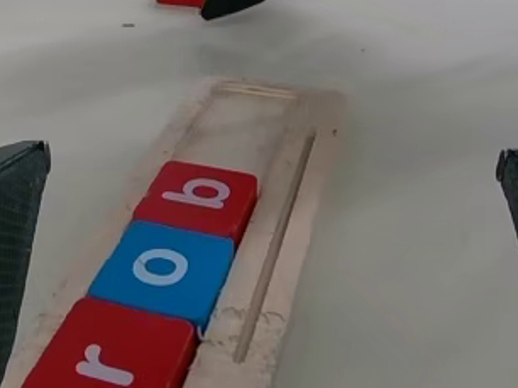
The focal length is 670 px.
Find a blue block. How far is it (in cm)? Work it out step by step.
Location: (170, 271)
Edges: (112, 254), (221, 285)
Size in the image = √((221 − 112)² + (285 − 254)²) = 113 px
Real size ≈ 3.3 cm
Depth = focal length × real size ÷ size in the image = 670 × 3.3 ÷ 113 = 19.6 cm
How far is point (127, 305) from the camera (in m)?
0.176
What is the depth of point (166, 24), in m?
0.365
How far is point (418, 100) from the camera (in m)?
0.297
